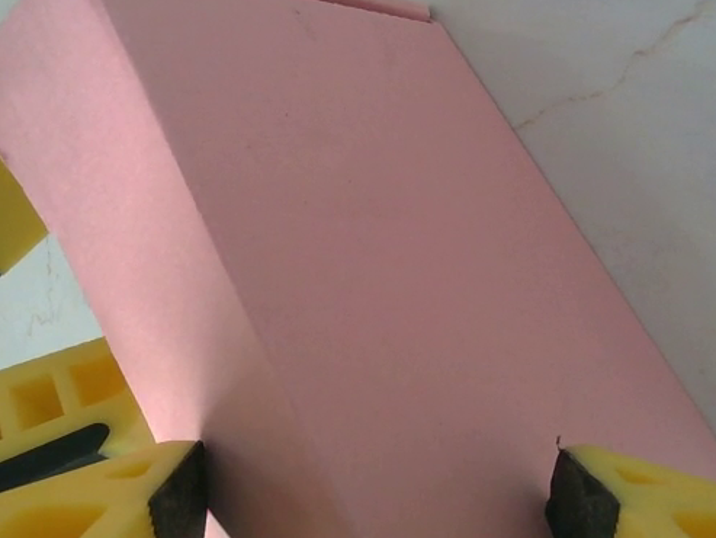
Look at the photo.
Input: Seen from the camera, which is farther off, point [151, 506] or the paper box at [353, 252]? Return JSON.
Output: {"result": "paper box at [353, 252]"}
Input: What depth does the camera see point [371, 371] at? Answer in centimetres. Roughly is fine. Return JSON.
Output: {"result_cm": 9}
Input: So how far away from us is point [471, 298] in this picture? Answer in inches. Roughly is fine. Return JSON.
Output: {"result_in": 4}
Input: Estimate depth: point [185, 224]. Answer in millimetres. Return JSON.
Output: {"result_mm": 86}
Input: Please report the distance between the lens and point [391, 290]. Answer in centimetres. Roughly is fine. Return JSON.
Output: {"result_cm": 10}
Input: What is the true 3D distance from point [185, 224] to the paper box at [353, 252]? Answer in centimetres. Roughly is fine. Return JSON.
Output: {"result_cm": 3}
